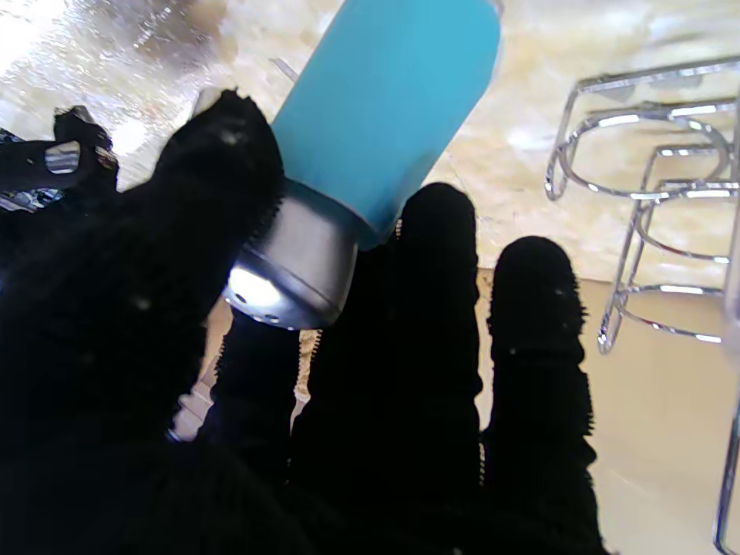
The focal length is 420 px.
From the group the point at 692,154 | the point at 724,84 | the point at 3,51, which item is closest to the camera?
the point at 724,84

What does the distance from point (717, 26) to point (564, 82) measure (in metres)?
0.050

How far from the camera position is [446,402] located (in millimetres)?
100

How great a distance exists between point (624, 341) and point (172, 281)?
372 millimetres

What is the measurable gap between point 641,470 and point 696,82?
0.254 metres

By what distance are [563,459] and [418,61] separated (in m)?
0.102

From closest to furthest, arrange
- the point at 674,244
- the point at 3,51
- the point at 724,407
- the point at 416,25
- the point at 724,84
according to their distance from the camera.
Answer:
the point at 416,25
the point at 724,84
the point at 674,244
the point at 724,407
the point at 3,51

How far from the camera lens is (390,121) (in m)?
0.105

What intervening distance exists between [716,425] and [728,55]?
0.252 metres

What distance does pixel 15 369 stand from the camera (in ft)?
0.151

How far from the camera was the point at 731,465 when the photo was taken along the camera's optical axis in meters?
0.291

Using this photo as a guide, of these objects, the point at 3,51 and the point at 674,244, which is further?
the point at 3,51

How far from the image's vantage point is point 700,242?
10.53 inches

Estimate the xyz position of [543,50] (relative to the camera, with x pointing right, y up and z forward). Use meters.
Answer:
(0.067, 0.090, 0.177)

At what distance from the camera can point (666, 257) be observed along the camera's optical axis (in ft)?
0.964

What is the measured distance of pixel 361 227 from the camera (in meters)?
0.105

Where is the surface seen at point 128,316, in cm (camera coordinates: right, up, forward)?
(-3.4, -0.5, 5.5)

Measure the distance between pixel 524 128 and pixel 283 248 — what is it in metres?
0.177

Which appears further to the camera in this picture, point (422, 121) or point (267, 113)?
point (267, 113)

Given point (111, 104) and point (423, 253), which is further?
point (111, 104)

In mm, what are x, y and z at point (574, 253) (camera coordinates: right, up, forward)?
(149, 18, 332)

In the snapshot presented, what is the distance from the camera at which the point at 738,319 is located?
11.2cm

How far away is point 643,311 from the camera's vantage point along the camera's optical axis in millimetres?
357
